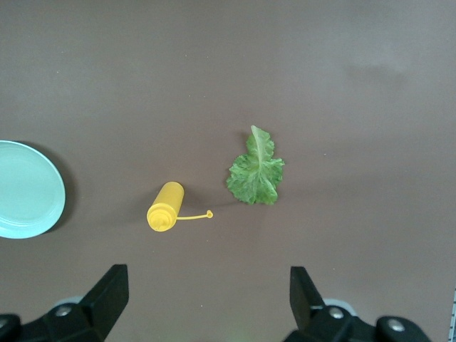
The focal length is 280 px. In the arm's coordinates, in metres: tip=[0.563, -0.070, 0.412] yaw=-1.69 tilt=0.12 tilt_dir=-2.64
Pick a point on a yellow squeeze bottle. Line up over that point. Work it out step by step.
Yellow squeeze bottle: pixel (164, 211)
Going straight down, the gripper lands at: (208, 159)
Error right in the image ≈ -0.072 m
Error up in the image ≈ -0.058 m
Image right, in the arm's axes = (cos(yaw), sin(yaw)) = (cos(-1.69), sin(-1.69)) = (-0.119, -0.993)
Image up, in the arm's axes = (-sin(yaw), cos(yaw)) = (0.993, -0.119)
Move = error right * image right + error up * image up = -0.072 * (-0.119, -0.993) + (-0.058) * (0.993, -0.119) = (-0.049, 0.078) m
Goal = tip + move = (0.563, -0.070) + (-0.049, 0.078) = (0.514, 0.008) m
Length of the move = sqrt((-0.049)^2 + 0.078^2) = 0.092 m
Lined up before moving (within 0.02 m)? 0.092 >= 0.02, so no
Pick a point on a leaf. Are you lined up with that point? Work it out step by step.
Leaf: pixel (255, 176)
Going straight down, the gripper lands at: (208, 159)
Error right in the image ≈ 0.095 m
Error up in the image ≈ -0.036 m
Image right, in the arm's axes = (cos(yaw), sin(yaw)) = (cos(-1.69), sin(-1.69)) = (-0.119, -0.993)
Image up, in the arm's axes = (-sin(yaw), cos(yaw)) = (0.993, -0.119)
Move = error right * image right + error up * image up = 0.095 * (-0.119, -0.993) + (-0.036) * (0.993, -0.119) = (-0.047, -0.090) m
Goal = tip + move = (0.563, -0.070) + (-0.047, -0.090) = (0.516, -0.160) m
Length of the move = sqrt((-0.047)^2 + (-0.090)^2) = 0.102 m
Lined up (within 0.02 m)? 0.102 >= 0.02, so no
